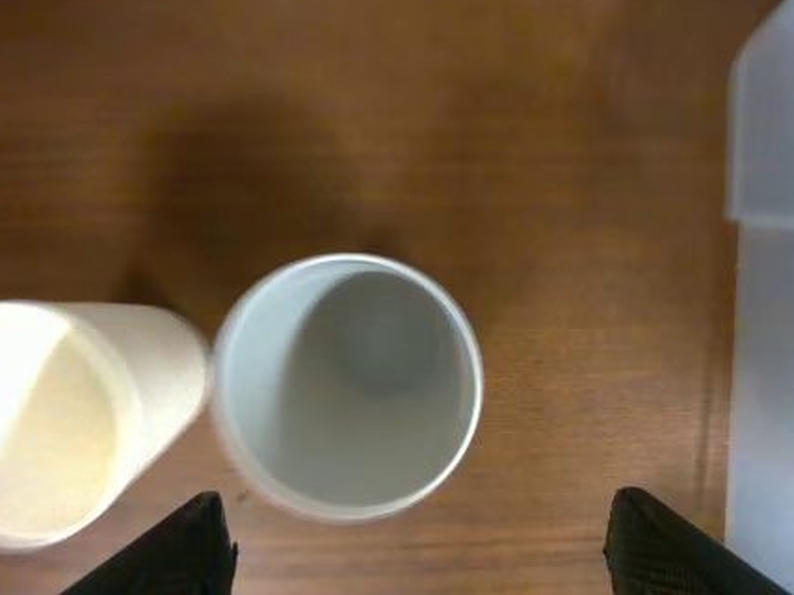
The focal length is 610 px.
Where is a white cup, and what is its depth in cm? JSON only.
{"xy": [41, 393], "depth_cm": 24.0}
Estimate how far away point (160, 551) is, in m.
0.07
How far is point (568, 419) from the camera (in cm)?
25.6
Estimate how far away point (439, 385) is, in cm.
25.7
